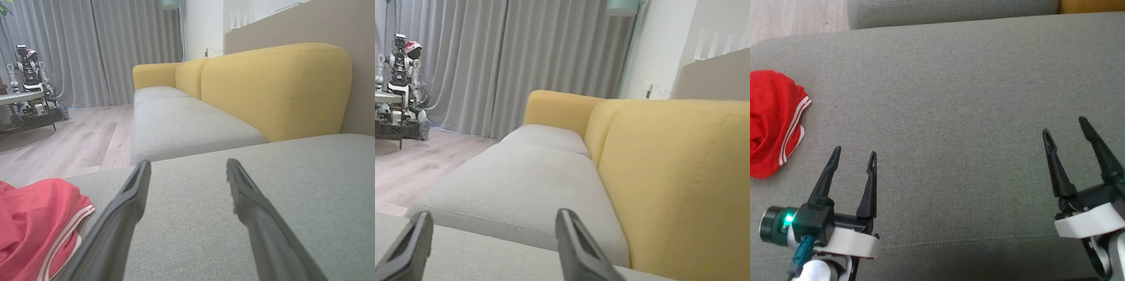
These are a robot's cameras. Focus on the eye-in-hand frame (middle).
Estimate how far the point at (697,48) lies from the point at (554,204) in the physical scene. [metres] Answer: 1.373
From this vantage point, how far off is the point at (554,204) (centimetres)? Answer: 78.7
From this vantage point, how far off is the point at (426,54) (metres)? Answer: 3.547
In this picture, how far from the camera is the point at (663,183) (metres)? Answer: 0.704
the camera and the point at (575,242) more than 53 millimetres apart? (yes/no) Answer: Yes.
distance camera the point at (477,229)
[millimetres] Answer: 676
